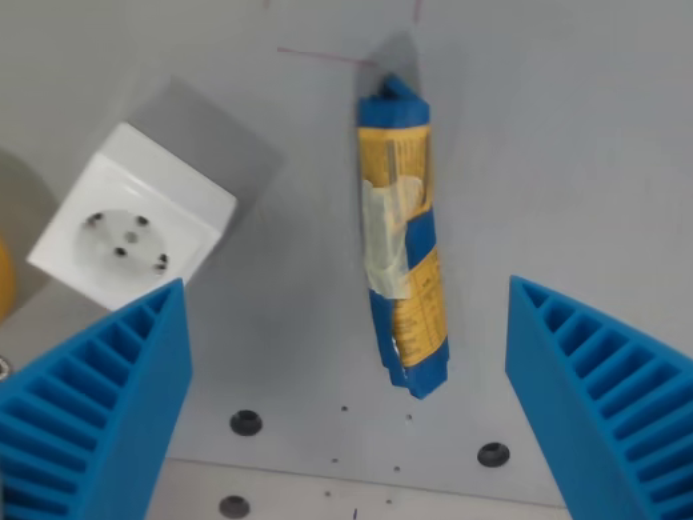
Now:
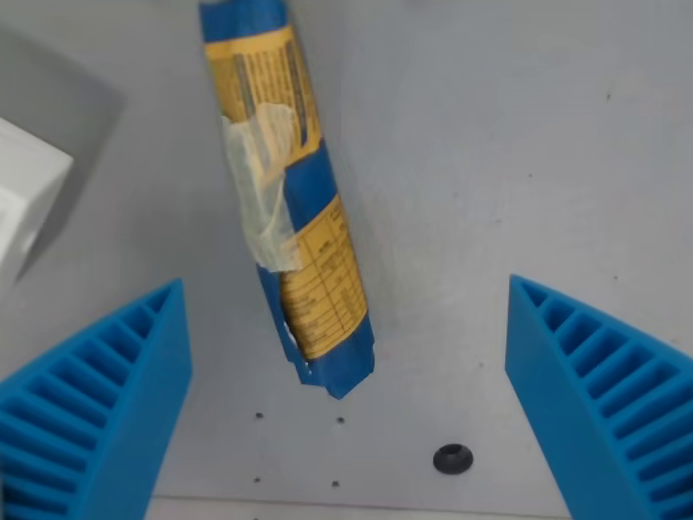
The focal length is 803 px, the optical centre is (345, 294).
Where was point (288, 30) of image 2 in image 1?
[429, 126]
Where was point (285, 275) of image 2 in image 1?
[398, 301]
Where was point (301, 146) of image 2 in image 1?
[421, 206]
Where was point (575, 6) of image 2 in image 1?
[630, 120]
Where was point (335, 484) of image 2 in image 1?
[397, 469]
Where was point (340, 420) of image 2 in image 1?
[409, 417]
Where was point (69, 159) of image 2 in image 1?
[236, 201]
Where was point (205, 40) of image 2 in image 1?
[359, 125]
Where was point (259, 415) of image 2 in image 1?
[344, 408]
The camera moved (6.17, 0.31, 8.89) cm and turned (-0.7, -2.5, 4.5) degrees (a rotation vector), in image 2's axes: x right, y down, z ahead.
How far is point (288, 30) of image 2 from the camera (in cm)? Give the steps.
Same point in image 1: (429, 126)
Lens distortion: small
With the camera's turn undone = (429, 126) rotated by (0.7, 2.5, -4.5) degrees = (451, 107)
Disparity in x = 451 - 288 = 163 px
Pixels from centre = 451 - 345 = 106 px
Depth = (focal length × move right - pixels from centre × move ahead) / disparity = (803 × 6.17 - 106 × 8.89) / 163 = (4954.51 - 942.34) / 163 = 4012.17 / 163 = 24.6 cm
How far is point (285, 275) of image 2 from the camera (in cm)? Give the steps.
Same point in image 1: (398, 301)
Lens distortion: small
With the camera's turn undone = (398, 301) rotated by (0.7, 2.5, -4.5) degrees = (433, 286)
Disparity in x = 433 - 285 = 148 px
Pixels from centre = 433 - 345 = 88 px
Depth = (focal length × move right - pixels from centre × move ahead) / disparity = (803 × 6.17 - 88 × 8.89) / 148 = (4954.51 - 782.32) / 148 = 4172.19 / 148 = 28.2 cm
